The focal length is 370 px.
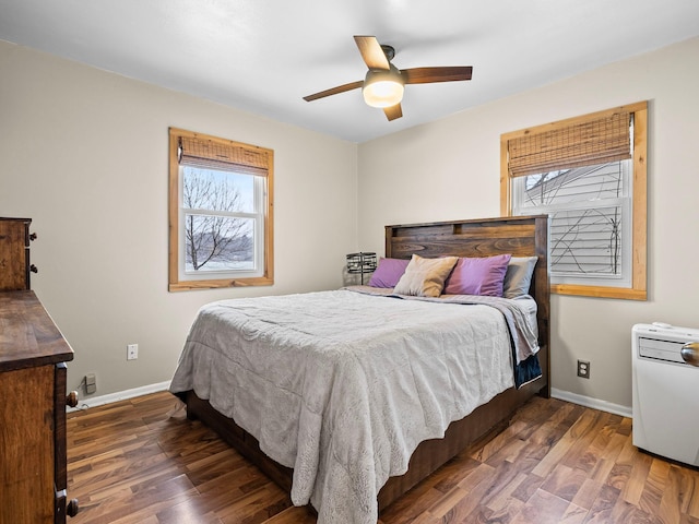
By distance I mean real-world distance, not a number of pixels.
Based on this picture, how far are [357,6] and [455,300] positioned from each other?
1.91m

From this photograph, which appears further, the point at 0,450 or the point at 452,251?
the point at 452,251

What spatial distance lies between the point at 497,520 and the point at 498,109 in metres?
3.02

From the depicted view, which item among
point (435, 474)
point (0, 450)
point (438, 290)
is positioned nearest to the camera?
point (0, 450)

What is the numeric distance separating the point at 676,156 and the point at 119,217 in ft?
12.7

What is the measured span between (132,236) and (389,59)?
2.30m

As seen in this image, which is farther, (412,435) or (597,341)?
(597,341)

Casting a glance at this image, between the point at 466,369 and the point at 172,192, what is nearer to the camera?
the point at 466,369

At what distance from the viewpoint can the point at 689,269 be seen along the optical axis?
2.31 m

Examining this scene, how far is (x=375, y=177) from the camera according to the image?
14.1 ft

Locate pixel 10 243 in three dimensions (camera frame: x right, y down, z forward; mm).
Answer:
(-1701, -90, 1851)

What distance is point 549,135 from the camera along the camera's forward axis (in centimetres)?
294

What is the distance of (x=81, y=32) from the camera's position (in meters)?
2.26

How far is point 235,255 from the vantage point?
11.7 ft

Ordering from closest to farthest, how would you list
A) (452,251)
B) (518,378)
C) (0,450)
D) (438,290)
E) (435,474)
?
1. (0,450)
2. (435,474)
3. (518,378)
4. (438,290)
5. (452,251)

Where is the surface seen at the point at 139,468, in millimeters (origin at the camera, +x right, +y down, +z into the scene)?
(-1095, 1078, 1922)

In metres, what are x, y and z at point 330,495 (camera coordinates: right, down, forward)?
(-0.07, 0.84, 1.33)

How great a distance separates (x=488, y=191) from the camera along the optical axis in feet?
10.9

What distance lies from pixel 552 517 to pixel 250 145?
136 inches

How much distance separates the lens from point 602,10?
6.72 ft

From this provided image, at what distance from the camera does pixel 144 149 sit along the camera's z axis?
2914 millimetres

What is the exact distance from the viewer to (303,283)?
3990 millimetres

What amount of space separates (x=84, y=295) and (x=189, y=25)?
77.1 inches
